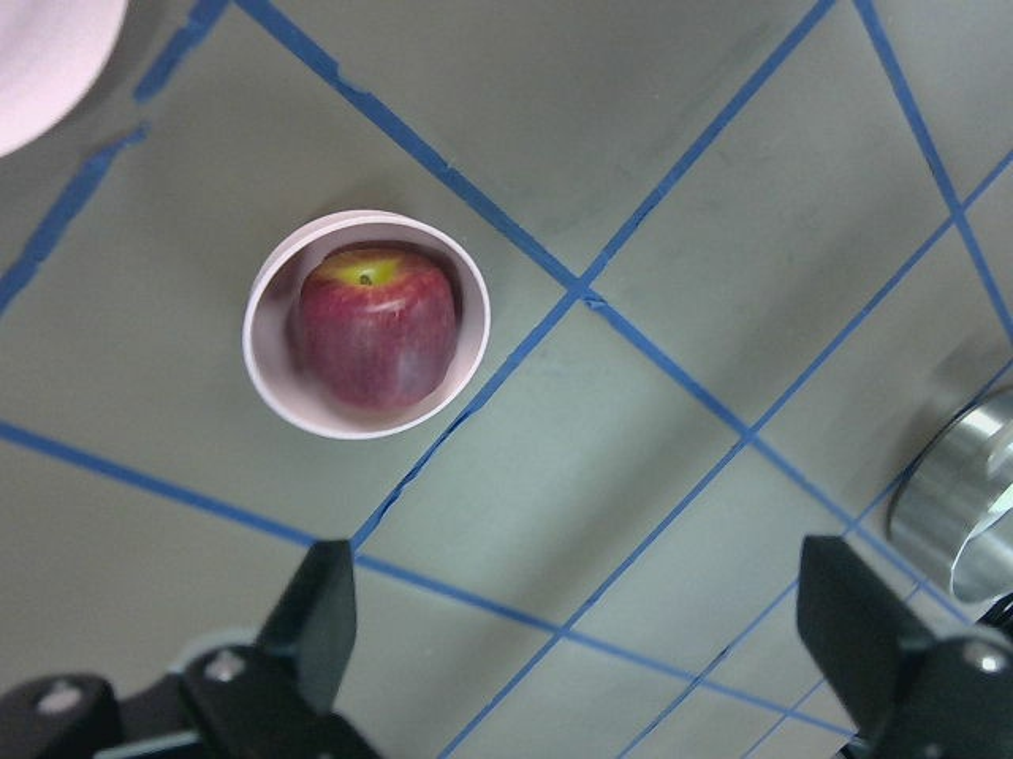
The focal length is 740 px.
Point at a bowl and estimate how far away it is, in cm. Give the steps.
Position in the image: (293, 394)
Opposite edges: (366, 211), (366, 438)
Size in the image = 438 - 211 = 227 px
Actual size ~ 11.6 cm
Distance from the camera = focal length * actual size / size in the image = 740 * 11.6 / 227 = 37.8 cm
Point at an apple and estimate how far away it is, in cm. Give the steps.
Position in the image: (377, 315)
Opposite edges: (377, 247), (377, 410)
Size in the image = 410 - 247 = 163 px
Actual size ~ 8.0 cm
Distance from the camera = focal length * actual size / size in the image = 740 * 8.0 / 163 = 36.3 cm
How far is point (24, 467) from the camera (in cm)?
37.8
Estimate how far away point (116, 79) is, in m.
0.309
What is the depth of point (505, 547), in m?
0.558
